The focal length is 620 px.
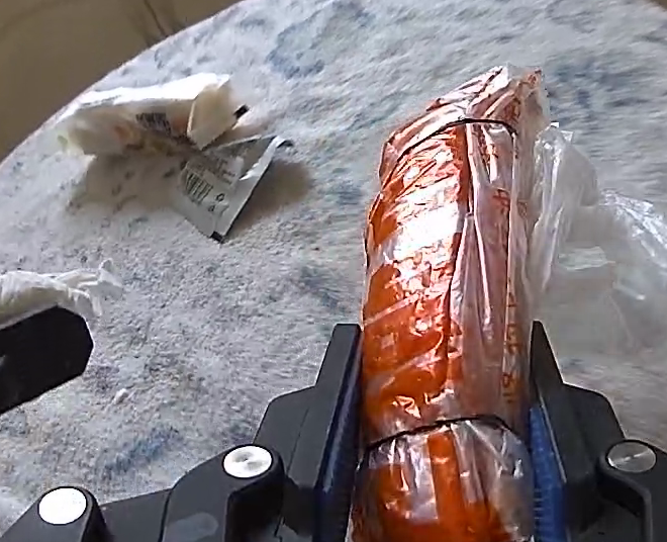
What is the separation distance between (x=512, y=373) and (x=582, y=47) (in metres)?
0.224

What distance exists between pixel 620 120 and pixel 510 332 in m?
0.167

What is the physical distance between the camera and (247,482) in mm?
81

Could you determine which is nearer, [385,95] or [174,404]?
[174,404]

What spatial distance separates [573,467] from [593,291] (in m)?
0.066

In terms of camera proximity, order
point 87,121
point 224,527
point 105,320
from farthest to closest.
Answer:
point 87,121 > point 105,320 > point 224,527

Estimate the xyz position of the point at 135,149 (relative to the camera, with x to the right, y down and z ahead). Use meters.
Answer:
(-0.121, -0.070, 0.360)

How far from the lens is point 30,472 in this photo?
0.777 feet

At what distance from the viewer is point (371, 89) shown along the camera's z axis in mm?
310

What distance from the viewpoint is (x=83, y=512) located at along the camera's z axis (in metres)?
0.076

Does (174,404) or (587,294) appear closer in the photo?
(587,294)

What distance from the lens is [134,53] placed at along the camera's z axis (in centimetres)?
95.9

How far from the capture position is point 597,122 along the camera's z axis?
23.5 cm

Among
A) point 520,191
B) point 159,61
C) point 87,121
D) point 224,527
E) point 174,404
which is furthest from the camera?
point 159,61

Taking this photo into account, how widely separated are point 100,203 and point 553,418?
0.312 meters

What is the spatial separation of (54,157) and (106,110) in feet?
0.318

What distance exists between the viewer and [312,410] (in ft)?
0.323

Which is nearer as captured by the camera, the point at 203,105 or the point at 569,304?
the point at 569,304

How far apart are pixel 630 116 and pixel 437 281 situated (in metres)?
0.169

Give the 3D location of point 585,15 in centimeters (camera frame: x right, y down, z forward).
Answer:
(12.8, -13.0, 28.3)

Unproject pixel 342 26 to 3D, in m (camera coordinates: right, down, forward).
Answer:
(0.003, -0.150, 0.366)

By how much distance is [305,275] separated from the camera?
247 mm

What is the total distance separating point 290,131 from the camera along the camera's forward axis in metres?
0.313
